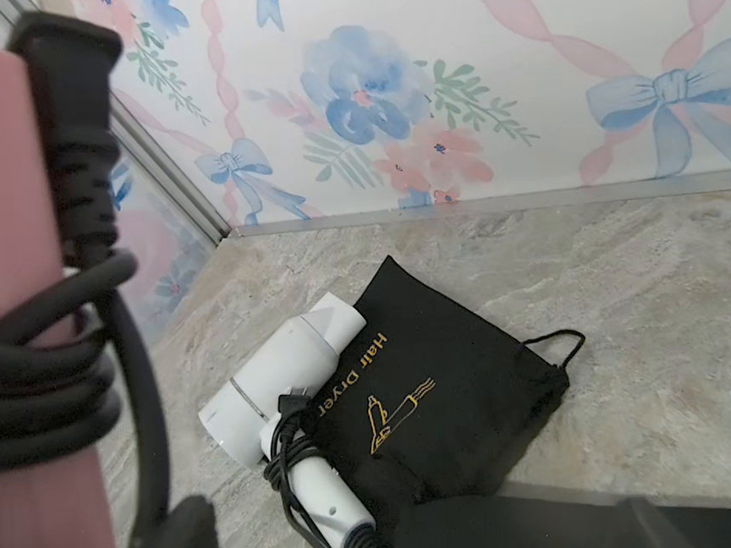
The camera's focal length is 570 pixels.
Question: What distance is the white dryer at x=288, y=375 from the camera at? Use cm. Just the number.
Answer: 54.0

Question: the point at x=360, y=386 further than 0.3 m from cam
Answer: yes

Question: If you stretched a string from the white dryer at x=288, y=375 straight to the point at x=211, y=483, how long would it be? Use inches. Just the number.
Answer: 5.6

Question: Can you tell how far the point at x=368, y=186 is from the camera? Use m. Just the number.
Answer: 0.707

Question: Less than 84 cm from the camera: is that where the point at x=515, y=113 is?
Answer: yes

